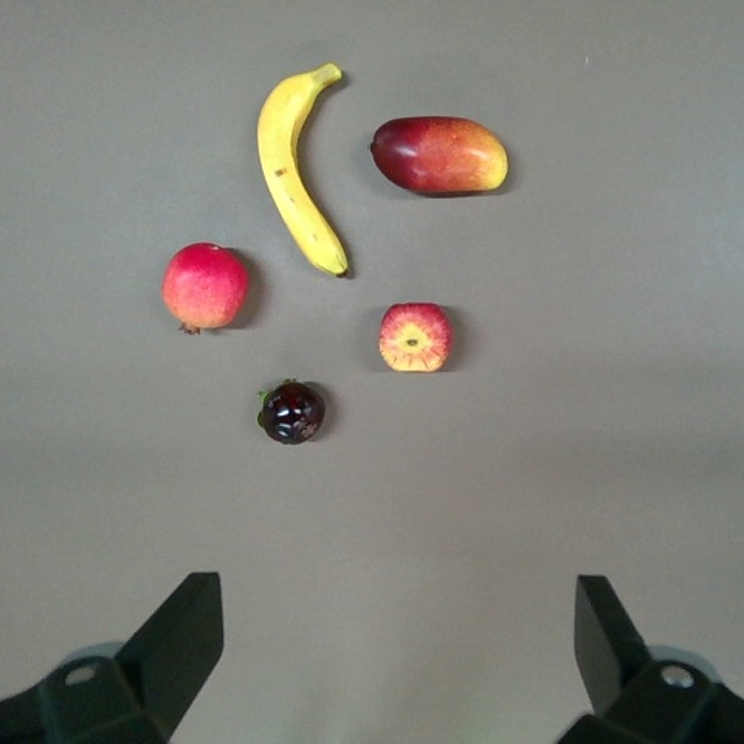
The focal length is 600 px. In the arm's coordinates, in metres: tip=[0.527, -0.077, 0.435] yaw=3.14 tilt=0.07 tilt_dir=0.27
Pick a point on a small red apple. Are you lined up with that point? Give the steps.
Small red apple: at (416, 329)
Spot straight below the gripper: (457, 393)
Gap right in the image ≈ -0.033 m
Gap up in the image ≈ 0.066 m
Image right, in the arm's axes = (cos(yaw), sin(yaw)) = (cos(3.14), sin(3.14)) = (-1.000, 0.002)
Image up, in the arm's axes = (-sin(yaw), cos(yaw)) = (-0.002, -1.000)
Move = gap right × image right + gap up × image up = -0.033 × (-1.000, 0.002) + 0.066 × (-0.002, -1.000) = (0.033, -0.066) m
New position = tip + move = (0.527, -0.077) + (0.033, -0.066) = (0.560, -0.143) m
Length of the move = √(0.033² + (-0.066)²) = 0.074 m
Lined up (within 0.02 m)? 0.074 ≥ 0.02, so no
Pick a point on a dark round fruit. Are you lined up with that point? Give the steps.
Dark round fruit: at (292, 414)
Spot straight below the gripper: (457, 393)
Gap right in the image ≈ -0.155 m
Gap up in the image ≈ -0.012 m
Image right, in the arm's axes = (cos(yaw), sin(yaw)) = (cos(3.14), sin(3.14)) = (-1.000, 0.002)
Image up, in the arm's axes = (-sin(yaw), cos(yaw)) = (-0.002, -1.000)
Move = gap right × image right + gap up × image up = -0.155 × (-1.000, 0.002) + (-0.012) × (-0.002, -1.000) = (0.155, 0.012) m
New position = tip + move = (0.527, -0.077) + (0.155, 0.012) = (0.682, -0.065) m
Length of the move = √(0.155² + 0.012²) = 0.155 m
Lined up (within 0.02 m)? 0.155 ≥ 0.02, so no
